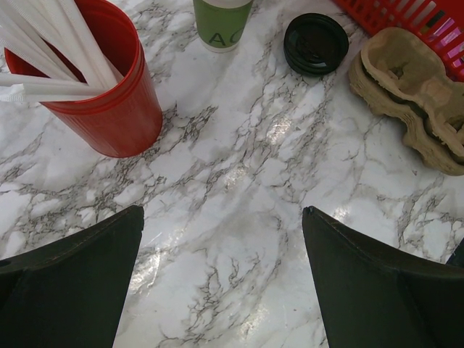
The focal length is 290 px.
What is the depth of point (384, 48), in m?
0.381
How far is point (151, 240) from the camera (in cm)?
35.2
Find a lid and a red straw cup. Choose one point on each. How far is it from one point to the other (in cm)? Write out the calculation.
Lid: at (316, 43), depth ≈ 41.5 cm
Red straw cup: at (119, 122), depth ≈ 27.8 cm
Difference across the image ≈ 27.4 cm
Depth difference = 41.5 − 27.8 = 13.7 cm
Total distance = √(difference across the image² + depth difference²) = √(27.4² + 13.7²) = 30.6 cm
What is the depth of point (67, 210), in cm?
34.8
